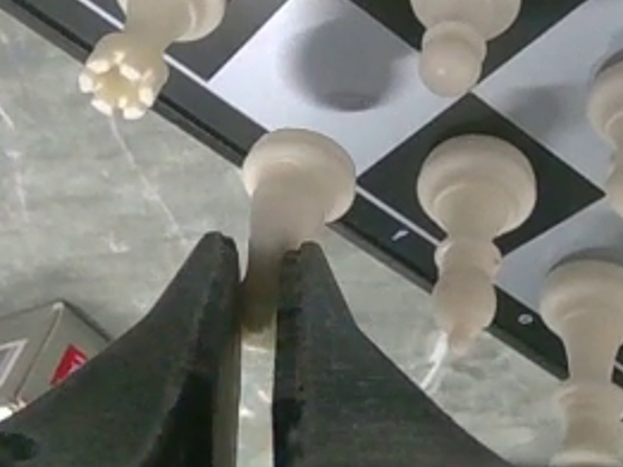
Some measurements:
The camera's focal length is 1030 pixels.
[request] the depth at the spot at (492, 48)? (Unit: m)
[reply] Approximately 0.157 metres.
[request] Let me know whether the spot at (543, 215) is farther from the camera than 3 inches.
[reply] Yes.
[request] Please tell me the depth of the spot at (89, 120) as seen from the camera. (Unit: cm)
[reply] Approximately 21.4 centimetres.
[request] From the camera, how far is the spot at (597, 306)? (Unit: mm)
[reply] Approximately 185 millimetres.
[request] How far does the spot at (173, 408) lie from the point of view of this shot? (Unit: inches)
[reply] Approximately 3.3 inches.
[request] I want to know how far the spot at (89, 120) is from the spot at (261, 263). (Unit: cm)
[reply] Approximately 9.5 centimetres.
